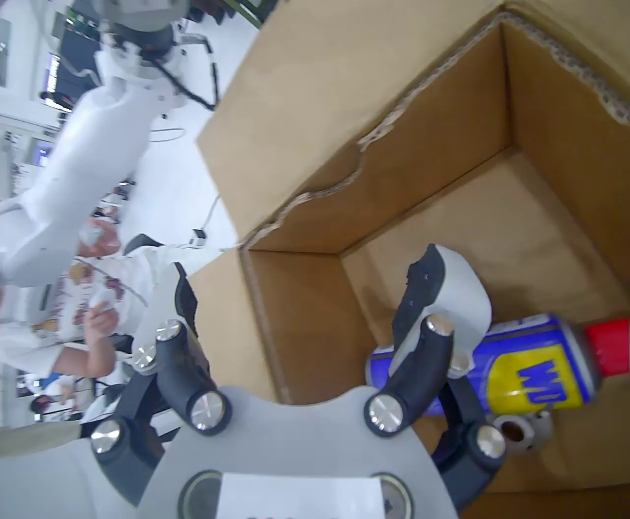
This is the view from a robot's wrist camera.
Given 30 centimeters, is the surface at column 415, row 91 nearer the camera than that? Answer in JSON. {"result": true}
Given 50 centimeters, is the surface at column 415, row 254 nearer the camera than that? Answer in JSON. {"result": true}
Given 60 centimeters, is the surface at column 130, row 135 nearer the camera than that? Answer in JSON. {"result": true}
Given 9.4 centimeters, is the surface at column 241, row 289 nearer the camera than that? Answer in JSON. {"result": false}
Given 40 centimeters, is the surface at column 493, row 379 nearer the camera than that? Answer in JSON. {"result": true}
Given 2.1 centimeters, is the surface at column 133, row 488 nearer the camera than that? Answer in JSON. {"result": false}
